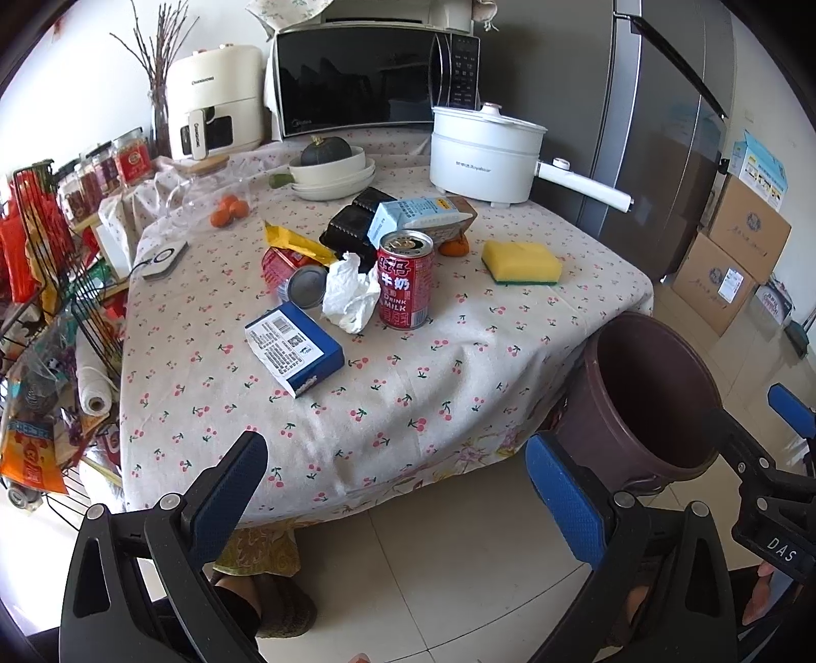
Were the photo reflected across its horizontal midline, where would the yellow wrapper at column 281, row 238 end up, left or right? left
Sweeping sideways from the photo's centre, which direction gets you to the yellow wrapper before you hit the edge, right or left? left
